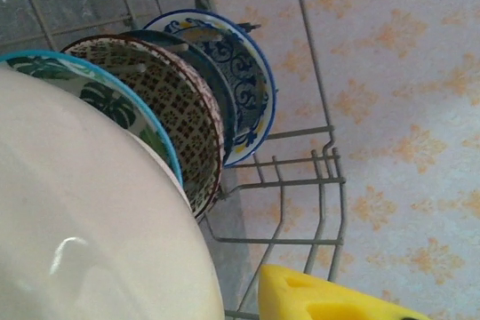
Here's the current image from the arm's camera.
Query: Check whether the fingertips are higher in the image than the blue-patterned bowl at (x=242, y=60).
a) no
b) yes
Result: a
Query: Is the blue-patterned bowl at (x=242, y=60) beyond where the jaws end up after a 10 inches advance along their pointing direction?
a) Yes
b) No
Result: b
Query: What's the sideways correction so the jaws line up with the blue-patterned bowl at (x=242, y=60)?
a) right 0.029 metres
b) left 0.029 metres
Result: a
